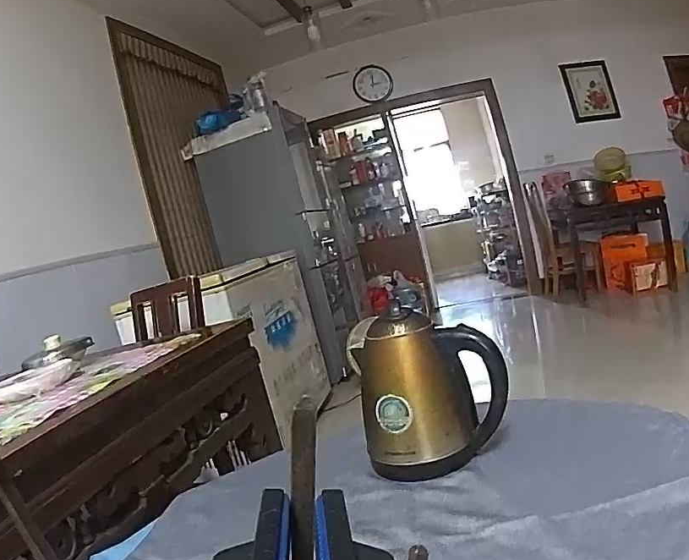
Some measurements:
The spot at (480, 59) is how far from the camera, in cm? 448.5 cm
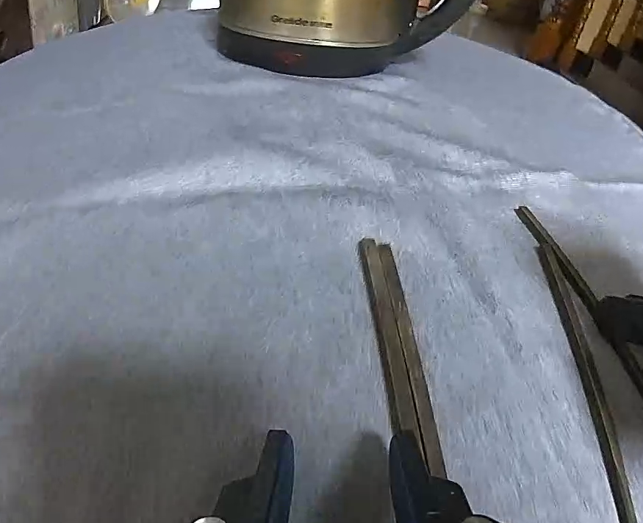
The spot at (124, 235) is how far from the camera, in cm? 17.9 cm
